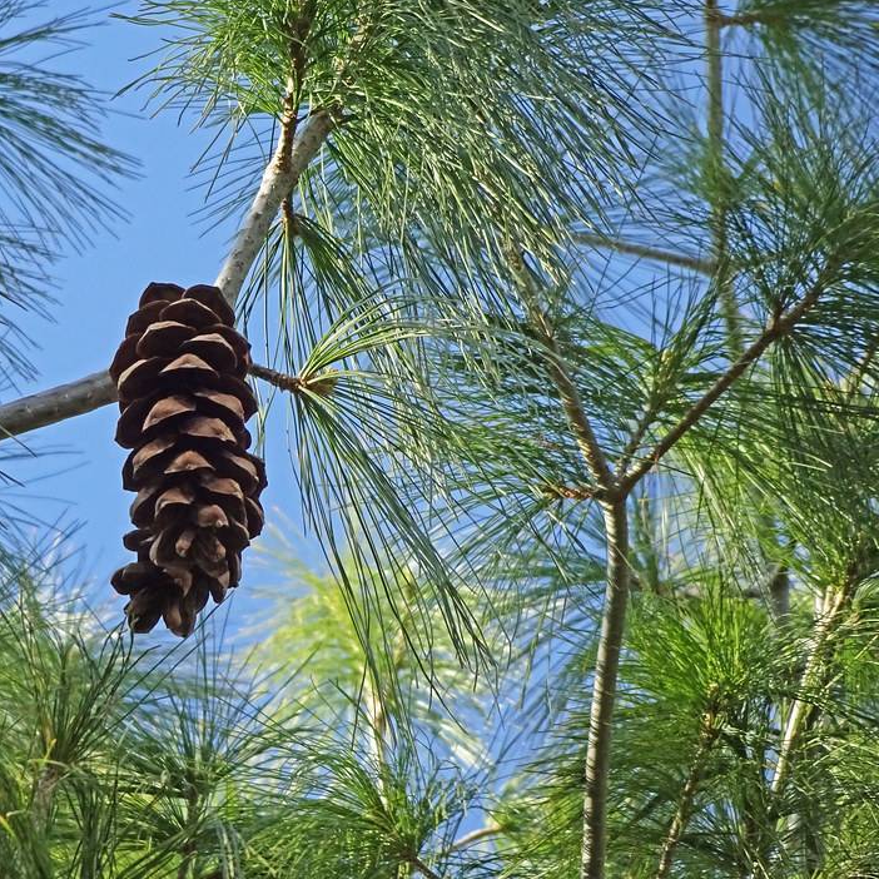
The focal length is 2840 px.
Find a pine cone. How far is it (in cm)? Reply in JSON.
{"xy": [185, 455], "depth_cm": 130.7}
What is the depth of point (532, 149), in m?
1.483
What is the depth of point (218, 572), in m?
1.295
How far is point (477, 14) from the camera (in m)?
1.447
